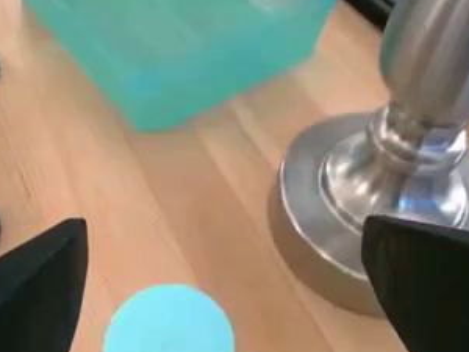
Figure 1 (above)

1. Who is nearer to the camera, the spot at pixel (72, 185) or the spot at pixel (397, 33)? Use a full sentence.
Between the spot at pixel (72, 185) and the spot at pixel (397, 33), the one closer to the camera is the spot at pixel (397, 33).
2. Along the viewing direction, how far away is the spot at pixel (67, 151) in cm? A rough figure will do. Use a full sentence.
The z-distance from the camera to the spot at pixel (67, 151) is 34 centimeters.
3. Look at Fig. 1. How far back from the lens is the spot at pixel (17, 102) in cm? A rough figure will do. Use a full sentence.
The estimated depth of the spot at pixel (17, 102) from the camera is 37 centimeters.
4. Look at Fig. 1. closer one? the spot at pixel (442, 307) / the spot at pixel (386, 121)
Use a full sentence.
Of the spot at pixel (442, 307) and the spot at pixel (386, 121), the one in front from the camera's view is the spot at pixel (442, 307).
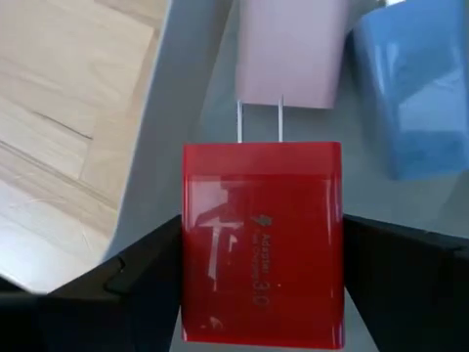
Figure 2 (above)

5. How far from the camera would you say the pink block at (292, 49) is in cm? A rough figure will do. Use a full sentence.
The distance between the lens and the pink block at (292, 49) is 12 centimeters.
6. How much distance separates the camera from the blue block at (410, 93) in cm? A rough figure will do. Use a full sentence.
Along the camera's viewing axis, the blue block at (410, 93) is 10 centimeters out.
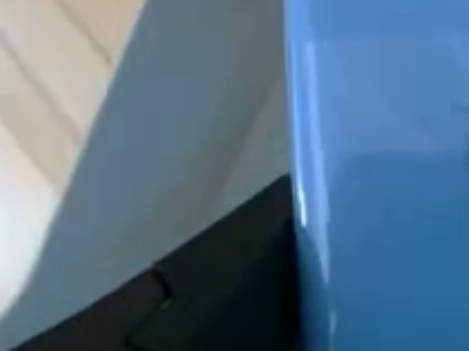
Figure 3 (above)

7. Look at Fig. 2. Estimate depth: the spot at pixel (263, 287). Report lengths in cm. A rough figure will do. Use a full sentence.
Looking through the camera, the spot at pixel (263, 287) is about 9 centimeters away.
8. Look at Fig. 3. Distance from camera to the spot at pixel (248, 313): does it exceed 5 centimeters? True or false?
true
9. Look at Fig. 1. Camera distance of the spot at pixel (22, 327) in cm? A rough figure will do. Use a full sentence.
The spot at pixel (22, 327) has a depth from the camera of 7 centimeters.
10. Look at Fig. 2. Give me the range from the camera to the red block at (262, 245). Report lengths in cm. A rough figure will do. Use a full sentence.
The red block at (262, 245) sits 9 centimeters from the camera.
